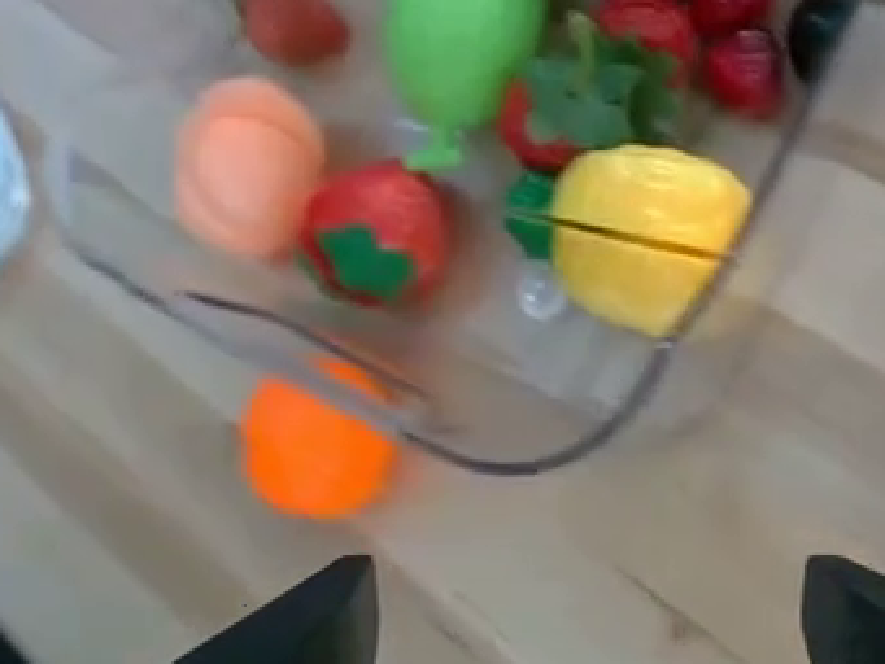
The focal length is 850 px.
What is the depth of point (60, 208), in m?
0.358
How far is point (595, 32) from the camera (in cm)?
23.0
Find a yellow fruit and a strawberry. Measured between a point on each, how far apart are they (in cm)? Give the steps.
Yellow fruit: pixel (644, 193), depth ≈ 21.0 cm
Strawberry: pixel (740, 58), depth ≈ 22.7 cm
Offset in the image plane ≈ 5.1 cm
Depth offset = 22.7 - 21.0 = 1.7 cm
Total distance = sqrt(offset in the image plane^2 + depth offset^2) = sqrt(5.1^2 + 1.7^2) = 5.4 cm
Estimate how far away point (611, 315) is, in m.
0.226
